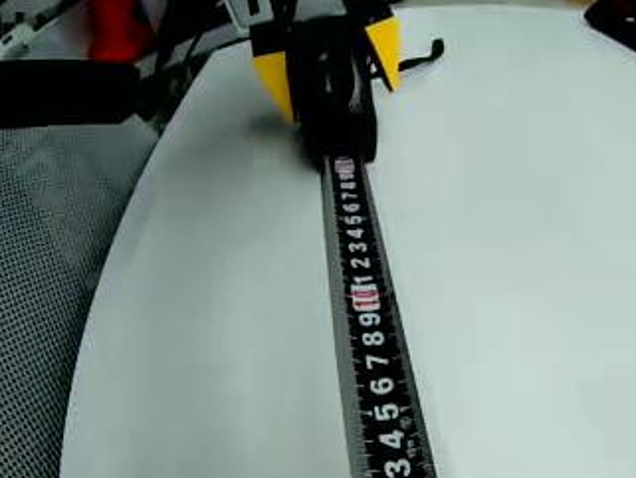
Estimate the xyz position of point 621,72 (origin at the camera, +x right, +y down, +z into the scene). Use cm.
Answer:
(26.6, -17.7, 30.1)

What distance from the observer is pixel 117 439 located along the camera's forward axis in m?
0.165

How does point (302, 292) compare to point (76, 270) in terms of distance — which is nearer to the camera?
point (302, 292)

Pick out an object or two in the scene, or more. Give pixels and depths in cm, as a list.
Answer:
- blade [377, 346]: 15.5 cm
- case [327, 82]: 24.4 cm

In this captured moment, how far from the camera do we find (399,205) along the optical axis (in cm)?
22.1

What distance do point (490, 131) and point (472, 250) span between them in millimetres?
109

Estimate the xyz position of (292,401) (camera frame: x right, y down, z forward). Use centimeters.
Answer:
(-1.2, 6.2, 15.5)

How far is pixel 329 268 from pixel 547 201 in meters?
0.118

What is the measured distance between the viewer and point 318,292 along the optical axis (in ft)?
0.630

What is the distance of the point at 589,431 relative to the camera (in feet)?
0.366

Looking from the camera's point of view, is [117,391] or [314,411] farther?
[117,391]

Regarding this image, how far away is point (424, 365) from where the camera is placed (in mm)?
150

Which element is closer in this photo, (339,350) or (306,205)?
(339,350)

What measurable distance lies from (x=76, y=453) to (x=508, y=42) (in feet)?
1.607

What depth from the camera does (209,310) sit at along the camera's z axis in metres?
0.203

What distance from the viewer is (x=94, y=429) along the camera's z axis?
172mm

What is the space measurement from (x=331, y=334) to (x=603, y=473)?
0.394 feet

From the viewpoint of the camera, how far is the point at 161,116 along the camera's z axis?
51.21 inches
